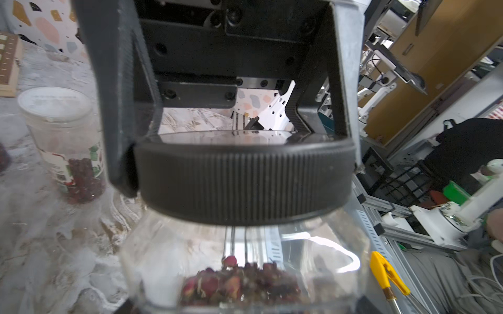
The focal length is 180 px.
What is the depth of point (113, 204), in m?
0.322
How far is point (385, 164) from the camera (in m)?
0.893
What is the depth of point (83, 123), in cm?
22.6
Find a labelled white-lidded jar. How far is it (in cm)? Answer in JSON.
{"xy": [56, 109], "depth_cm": 20.9}
